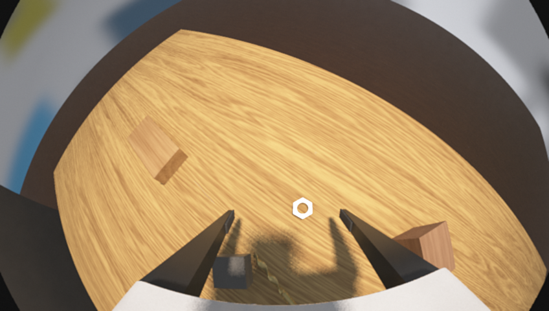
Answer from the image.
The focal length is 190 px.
What depth does the camera see the spot at x=127, y=120 at? From where the picture was taken, the spot at x=127, y=120 is about 0.278 meters away.
How far from the nut @ x=306, y=204 is the block @ x=232, y=271? In the real scene, the block @ x=232, y=271 and the nut @ x=306, y=204 are separated by 0.101 meters, point to point.
Quick one: depth of the block @ x=232, y=271? The block @ x=232, y=271 lies at roughly 0.142 meters from the camera.
